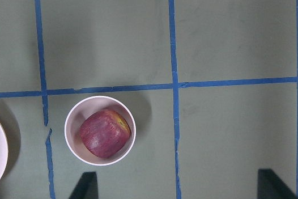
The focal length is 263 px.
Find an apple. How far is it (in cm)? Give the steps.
Pixel: (104, 133)
Opposite edges: (88, 149), (121, 116)
Apparent size = √((121 - 88)² + (149 - 116)²) = 47 px
Physical size ≈ 8.1 cm
Depth = focal length × physical size / apparent size = 263 × 8.1 / 47 = 45.3 cm
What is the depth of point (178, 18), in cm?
48.6
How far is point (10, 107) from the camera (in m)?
0.492
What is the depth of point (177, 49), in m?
0.491
